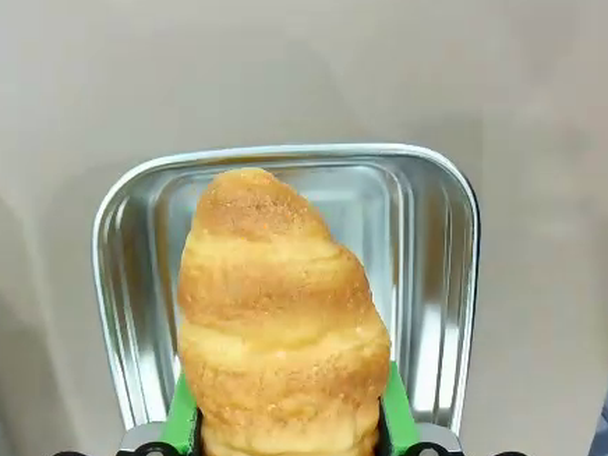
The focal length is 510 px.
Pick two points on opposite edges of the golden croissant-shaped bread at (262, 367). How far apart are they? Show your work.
True size ≈ 4.9 cm
Edges: (181, 367), (388, 367)
Size in the image = 388 - 181 = 207 px
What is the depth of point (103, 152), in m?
0.20
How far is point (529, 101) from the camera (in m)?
0.21
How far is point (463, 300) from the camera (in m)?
0.17
